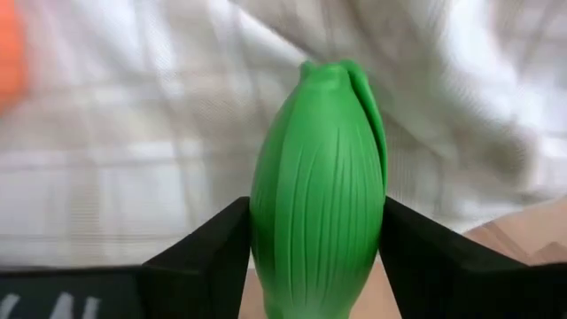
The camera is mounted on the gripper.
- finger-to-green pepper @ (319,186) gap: 3.6 centimetres
